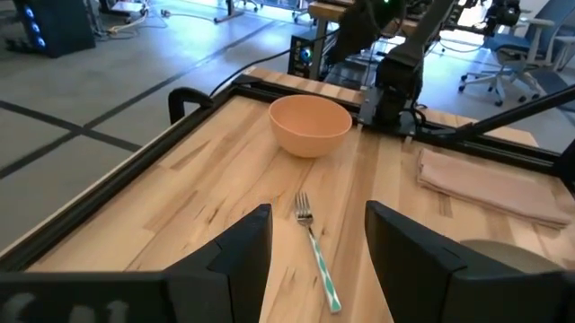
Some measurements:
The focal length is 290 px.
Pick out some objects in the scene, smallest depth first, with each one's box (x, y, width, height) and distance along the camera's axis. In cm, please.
- beige plate: [460, 240, 102, 34]; 32.5 cm
- fork with green handle: [295, 193, 46, 121]; 43.0 cm
- pink cloth: [417, 149, 154, 80]; 49.6 cm
- orange bowl: [269, 95, 83, 63]; 59.0 cm
- black computer tower: [288, 29, 47, 52]; 252.4 cm
- black computer tower: [13, 0, 82, 57]; 266.5 cm
- blue office chair: [459, 0, 116, 106]; 301.6 cm

